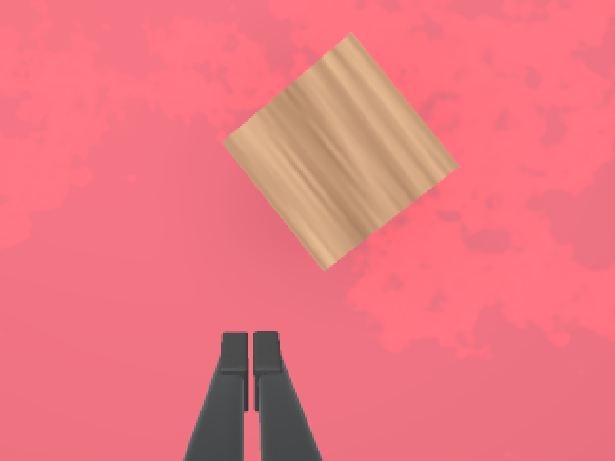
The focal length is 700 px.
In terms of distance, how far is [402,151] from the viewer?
0.542 ft

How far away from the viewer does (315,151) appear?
167mm

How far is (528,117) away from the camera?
0.659ft

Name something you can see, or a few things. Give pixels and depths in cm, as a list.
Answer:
- cube [339,153]: 16.6 cm

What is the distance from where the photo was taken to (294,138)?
0.167 meters

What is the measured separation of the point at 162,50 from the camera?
8.23 inches

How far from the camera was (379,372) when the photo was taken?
208 mm

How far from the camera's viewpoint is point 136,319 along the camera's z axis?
0.214 metres
